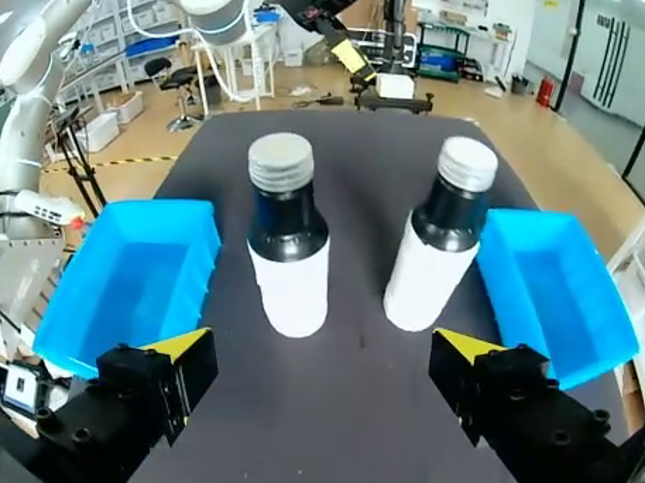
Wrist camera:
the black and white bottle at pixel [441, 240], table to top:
20 cm
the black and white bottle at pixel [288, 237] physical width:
6 cm
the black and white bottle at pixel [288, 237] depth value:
20 cm
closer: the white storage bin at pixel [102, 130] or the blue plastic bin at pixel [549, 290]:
the blue plastic bin
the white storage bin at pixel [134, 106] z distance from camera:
240 cm
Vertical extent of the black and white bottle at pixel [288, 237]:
20 cm
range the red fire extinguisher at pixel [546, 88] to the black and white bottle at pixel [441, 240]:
448 cm
